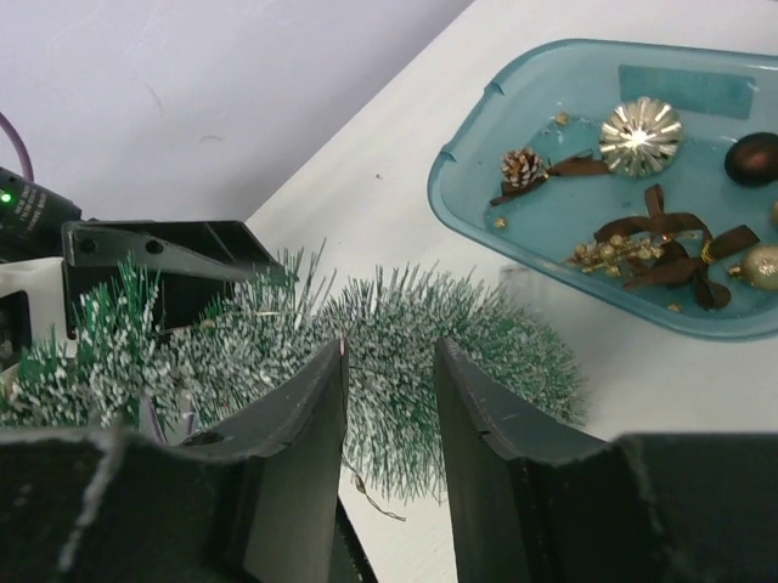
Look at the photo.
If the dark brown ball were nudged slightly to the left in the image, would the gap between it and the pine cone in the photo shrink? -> yes
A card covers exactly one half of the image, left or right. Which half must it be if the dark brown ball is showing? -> left
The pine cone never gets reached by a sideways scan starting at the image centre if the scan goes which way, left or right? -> left
